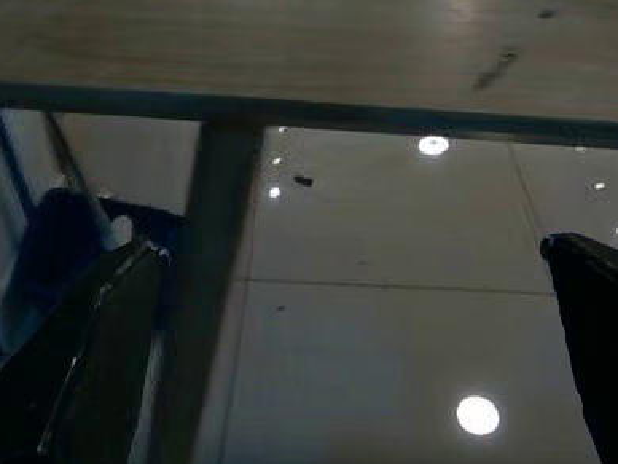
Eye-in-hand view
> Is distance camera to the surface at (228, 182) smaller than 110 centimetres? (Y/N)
Y.
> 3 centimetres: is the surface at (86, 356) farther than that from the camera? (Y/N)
Y.
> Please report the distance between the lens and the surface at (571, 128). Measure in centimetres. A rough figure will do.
The camera is 28 centimetres from the surface at (571, 128).
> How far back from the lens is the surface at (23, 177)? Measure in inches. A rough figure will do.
43 inches, roughly.
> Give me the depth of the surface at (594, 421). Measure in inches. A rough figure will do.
Somewhere near 4 inches.
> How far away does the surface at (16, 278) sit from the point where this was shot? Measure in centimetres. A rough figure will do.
I'd estimate 109 centimetres.
